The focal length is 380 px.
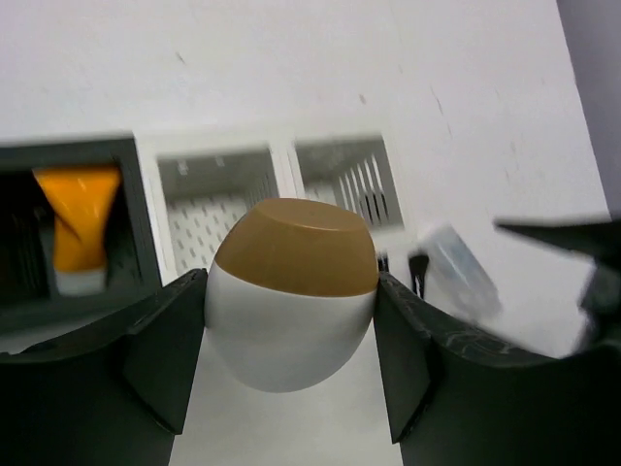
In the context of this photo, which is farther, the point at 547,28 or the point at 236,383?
the point at 547,28

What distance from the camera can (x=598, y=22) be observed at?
0.588 m

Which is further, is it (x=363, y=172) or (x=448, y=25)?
(x=448, y=25)

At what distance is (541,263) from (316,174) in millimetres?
359

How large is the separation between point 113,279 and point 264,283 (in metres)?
0.176

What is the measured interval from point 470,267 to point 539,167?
22.9 centimetres

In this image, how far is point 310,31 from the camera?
0.436 metres

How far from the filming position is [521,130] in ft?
1.747

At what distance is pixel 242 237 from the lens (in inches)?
4.82

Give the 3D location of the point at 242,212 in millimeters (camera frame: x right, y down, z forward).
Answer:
(-58, -23, 361)

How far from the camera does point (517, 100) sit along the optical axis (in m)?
0.537

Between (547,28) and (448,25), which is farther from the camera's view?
(547,28)

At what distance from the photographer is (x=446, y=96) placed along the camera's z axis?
494 mm

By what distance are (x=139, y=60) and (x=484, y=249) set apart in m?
0.448

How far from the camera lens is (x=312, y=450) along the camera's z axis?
0.377 metres

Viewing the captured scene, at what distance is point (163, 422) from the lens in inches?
4.03

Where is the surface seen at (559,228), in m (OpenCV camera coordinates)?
(0.181, -0.006, 0.266)

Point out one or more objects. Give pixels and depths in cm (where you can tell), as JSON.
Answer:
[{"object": "clear bottle", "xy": [461, 277]}, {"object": "black organizer", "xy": [136, 195], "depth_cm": 23.0}, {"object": "white table", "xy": [466, 116], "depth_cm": 50.1}, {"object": "orange tube", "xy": [79, 228], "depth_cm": 23.7}, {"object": "grey-white organizer", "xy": [281, 163], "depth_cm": 26.5}]
